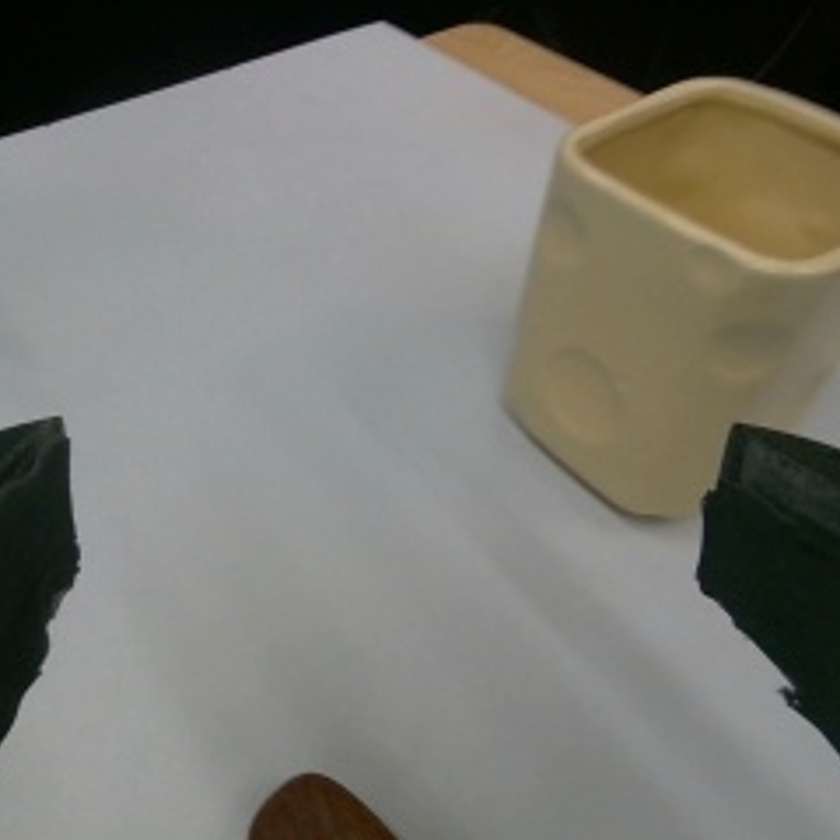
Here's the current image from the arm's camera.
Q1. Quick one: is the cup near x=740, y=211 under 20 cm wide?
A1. yep

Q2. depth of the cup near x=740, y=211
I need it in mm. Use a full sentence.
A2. The range from the camera to the cup near x=740, y=211 is 248 mm.

